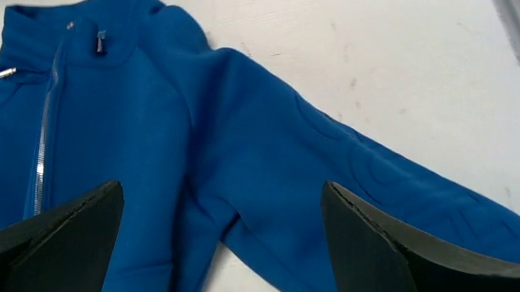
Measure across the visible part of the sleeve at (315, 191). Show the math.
Actual span ≈ 16.7 cm
Edges: (263, 277), (353, 130)
Apparent span = √((353 - 263)² + (277 - 130)²) = 172 px
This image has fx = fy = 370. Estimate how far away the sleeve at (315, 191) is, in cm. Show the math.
Distance = focal length × actual span / apparent span = 370 × 16.7 / 172 = 35.9 cm
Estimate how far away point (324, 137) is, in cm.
36.7
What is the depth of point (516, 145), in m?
0.353
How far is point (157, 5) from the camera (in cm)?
45.2
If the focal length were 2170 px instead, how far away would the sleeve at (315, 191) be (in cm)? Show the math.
Distance = focal length × actual span / apparent span = 2170 × 16.7 / 172 = 210.7 cm
